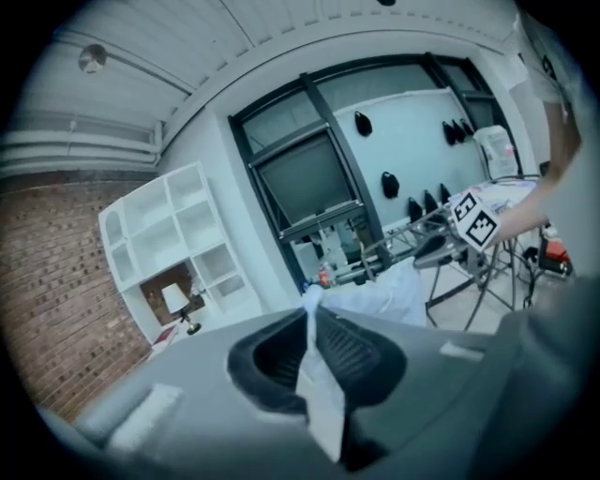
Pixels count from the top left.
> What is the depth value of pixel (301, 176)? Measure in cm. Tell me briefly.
The picture puts pixel (301, 176) at a depth of 137 cm.
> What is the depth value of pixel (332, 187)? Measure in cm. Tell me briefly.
The picture puts pixel (332, 187) at a depth of 137 cm.
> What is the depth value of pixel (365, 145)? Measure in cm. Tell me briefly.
The picture puts pixel (365, 145) at a depth of 112 cm.
